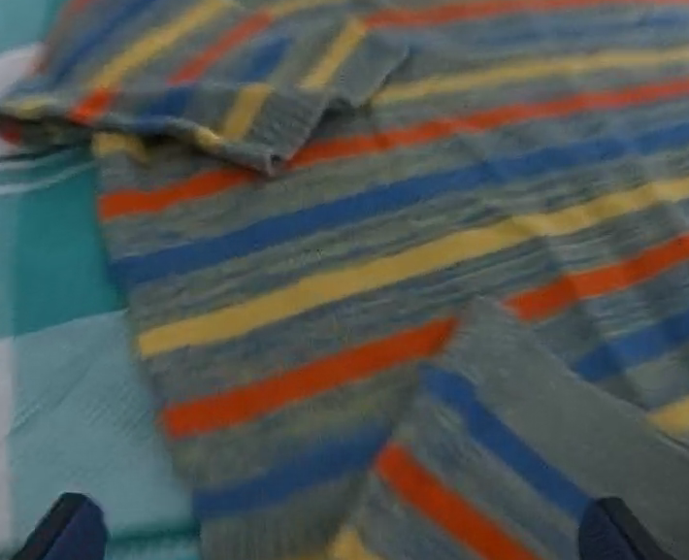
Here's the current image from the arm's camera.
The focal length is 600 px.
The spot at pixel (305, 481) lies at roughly 0.160 m from the camera.
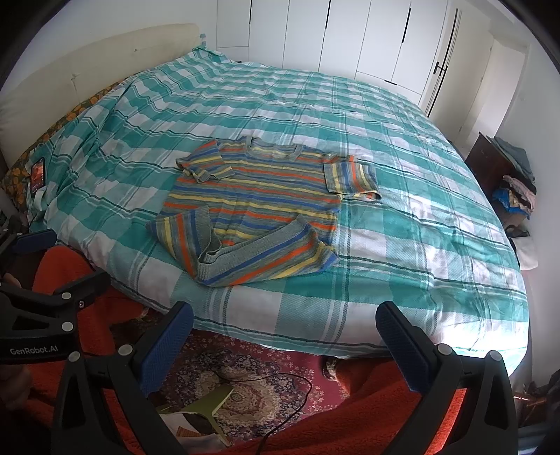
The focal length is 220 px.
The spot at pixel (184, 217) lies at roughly 0.398 m from the camera.
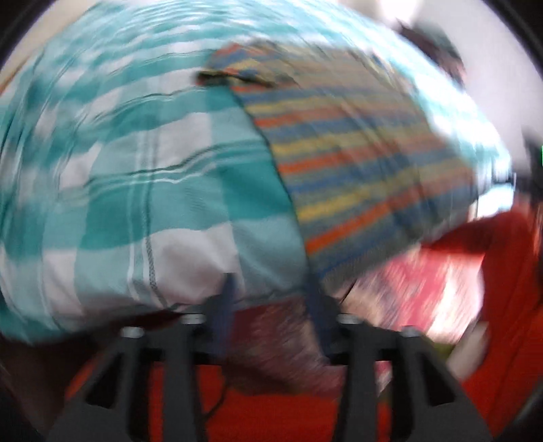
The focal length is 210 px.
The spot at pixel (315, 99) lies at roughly 0.274 m from the camera.
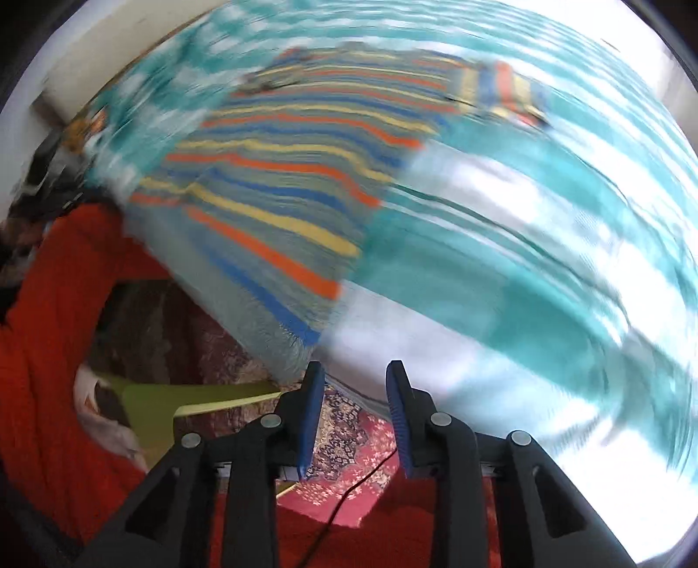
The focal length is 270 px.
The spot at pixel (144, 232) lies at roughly 0.256 m from the camera.
